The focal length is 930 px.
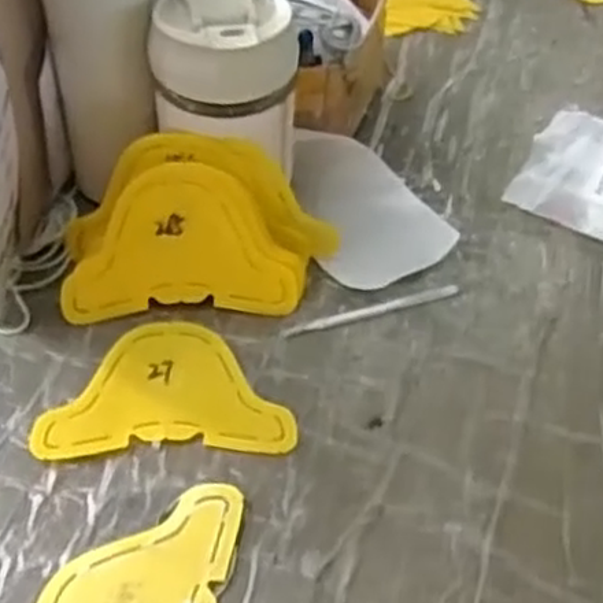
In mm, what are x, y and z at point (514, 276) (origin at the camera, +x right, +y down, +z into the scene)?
(135, -16, 584)

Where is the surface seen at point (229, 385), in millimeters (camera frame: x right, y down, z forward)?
(-40, 48, 530)

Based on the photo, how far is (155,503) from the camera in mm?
482

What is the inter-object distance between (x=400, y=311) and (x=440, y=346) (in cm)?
3.3

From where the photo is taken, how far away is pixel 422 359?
0.546 m

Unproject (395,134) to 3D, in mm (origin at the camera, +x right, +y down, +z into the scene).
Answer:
(68, -121, 670)

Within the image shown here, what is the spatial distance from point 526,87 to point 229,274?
12.01 inches

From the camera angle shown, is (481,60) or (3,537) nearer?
(3,537)

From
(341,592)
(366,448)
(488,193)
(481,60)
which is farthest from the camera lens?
(481,60)

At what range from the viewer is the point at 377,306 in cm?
56.9

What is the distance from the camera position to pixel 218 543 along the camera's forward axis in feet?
1.523

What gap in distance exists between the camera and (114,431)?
509mm

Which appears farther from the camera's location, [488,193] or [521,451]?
[488,193]

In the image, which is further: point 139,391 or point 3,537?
point 139,391

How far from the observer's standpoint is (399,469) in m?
0.498

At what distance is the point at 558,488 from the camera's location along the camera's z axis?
49.3 centimetres

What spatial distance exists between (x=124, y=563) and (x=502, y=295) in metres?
0.274

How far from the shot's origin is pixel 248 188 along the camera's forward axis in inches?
21.38

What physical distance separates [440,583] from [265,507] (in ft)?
0.315

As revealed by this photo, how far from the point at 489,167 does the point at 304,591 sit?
33.2 centimetres

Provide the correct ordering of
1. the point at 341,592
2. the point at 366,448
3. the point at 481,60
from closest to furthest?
the point at 341,592 → the point at 366,448 → the point at 481,60

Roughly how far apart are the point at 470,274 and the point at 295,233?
0.116 m

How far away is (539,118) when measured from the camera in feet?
2.236
